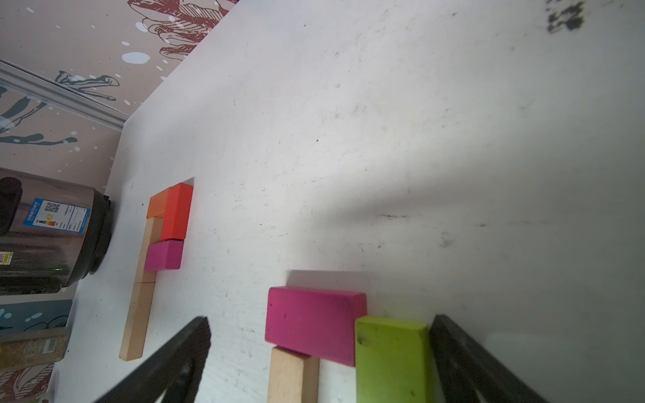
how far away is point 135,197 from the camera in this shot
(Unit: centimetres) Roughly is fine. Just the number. 41
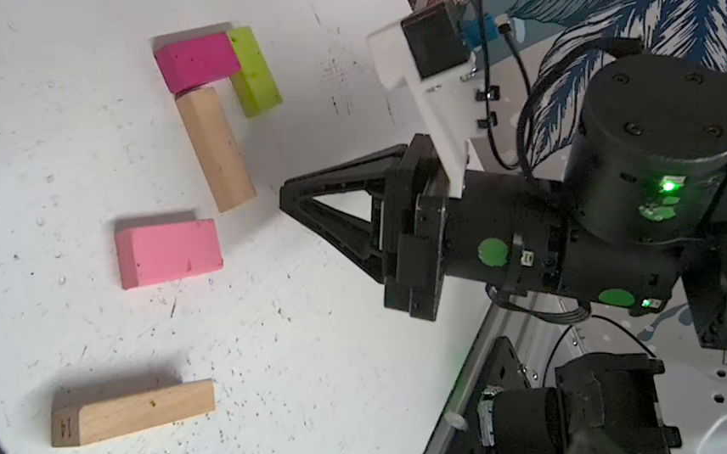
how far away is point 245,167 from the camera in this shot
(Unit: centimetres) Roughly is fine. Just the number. 37
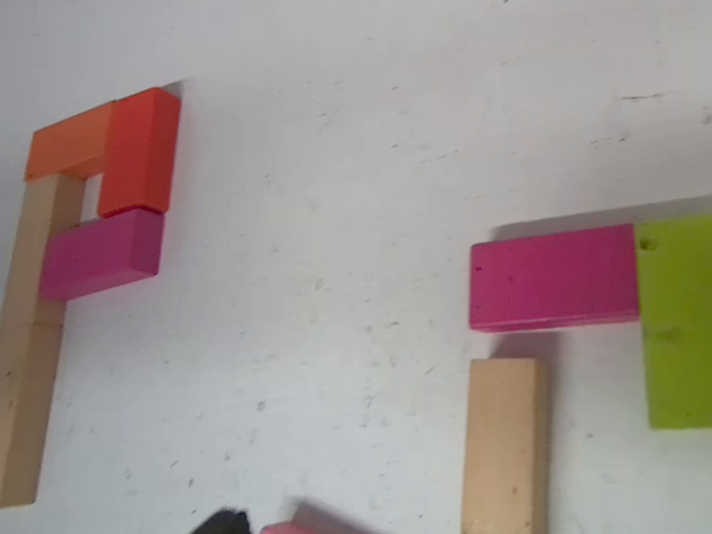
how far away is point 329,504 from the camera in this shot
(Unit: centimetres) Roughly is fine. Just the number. 25
